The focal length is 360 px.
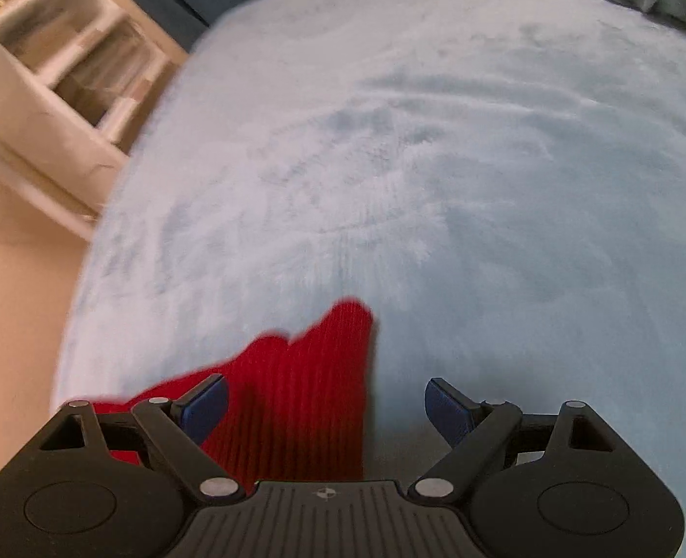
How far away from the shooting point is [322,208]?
12.39 inches

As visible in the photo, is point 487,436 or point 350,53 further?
point 350,53

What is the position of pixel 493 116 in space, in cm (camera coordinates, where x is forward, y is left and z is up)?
(29.0, -13.6, 14.8)

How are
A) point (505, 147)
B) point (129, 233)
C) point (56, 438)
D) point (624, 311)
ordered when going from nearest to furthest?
point (56, 438), point (624, 311), point (505, 147), point (129, 233)

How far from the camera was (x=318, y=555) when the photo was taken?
41 millimetres

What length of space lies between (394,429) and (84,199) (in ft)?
3.390

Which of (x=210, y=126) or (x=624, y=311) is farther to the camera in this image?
(x=210, y=126)

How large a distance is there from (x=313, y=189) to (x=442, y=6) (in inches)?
16.15

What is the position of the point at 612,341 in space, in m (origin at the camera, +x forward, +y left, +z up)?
(0.176, -0.164, -0.035)

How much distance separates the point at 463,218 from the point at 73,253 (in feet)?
3.301

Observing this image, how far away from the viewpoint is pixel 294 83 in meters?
0.462

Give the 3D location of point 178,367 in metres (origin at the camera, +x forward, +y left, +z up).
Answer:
(0.292, 0.143, -0.076)

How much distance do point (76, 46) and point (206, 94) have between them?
505mm

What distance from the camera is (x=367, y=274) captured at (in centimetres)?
26.3

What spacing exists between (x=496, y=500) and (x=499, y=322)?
0.175 metres

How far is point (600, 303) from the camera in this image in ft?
0.620

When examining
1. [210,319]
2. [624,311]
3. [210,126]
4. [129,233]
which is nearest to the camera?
[624,311]

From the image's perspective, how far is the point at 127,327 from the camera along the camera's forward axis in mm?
347

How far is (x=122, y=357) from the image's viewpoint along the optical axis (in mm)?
329

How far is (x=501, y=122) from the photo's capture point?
0.283 m

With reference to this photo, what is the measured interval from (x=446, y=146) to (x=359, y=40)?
0.993ft

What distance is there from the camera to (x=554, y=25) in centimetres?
33.3

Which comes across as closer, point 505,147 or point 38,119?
point 505,147
